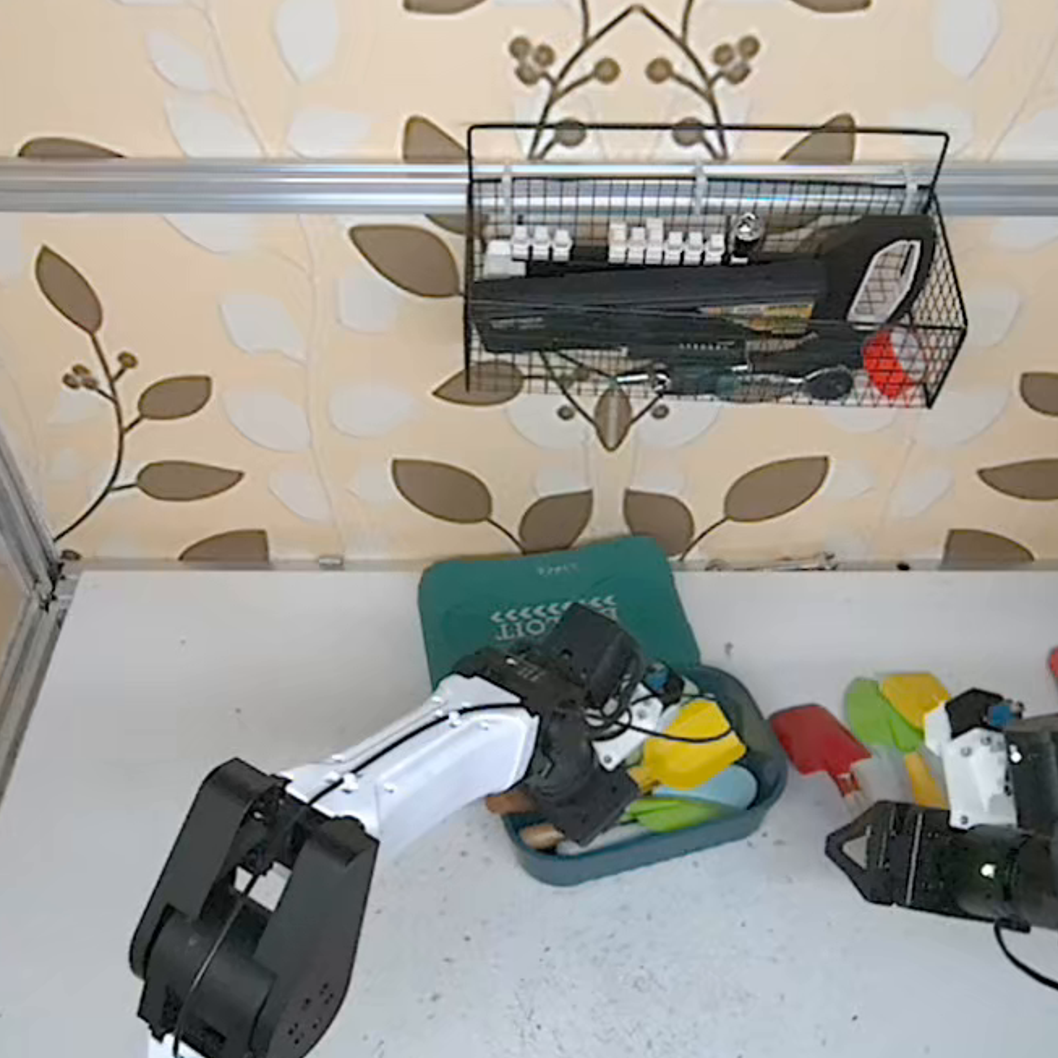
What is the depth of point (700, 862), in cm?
101.2
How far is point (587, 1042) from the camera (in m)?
0.916
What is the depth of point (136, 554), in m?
1.263
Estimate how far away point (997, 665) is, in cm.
114.7
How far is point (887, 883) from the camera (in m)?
0.769
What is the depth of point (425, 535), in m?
1.231
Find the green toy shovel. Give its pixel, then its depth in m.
(864, 697), 1.121 m
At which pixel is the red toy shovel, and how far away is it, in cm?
(810, 733), 109.5 cm
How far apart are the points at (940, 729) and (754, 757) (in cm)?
27.9
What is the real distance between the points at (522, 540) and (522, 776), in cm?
55.3
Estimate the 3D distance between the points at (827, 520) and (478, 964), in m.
0.584
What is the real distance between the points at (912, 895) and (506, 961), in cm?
34.8
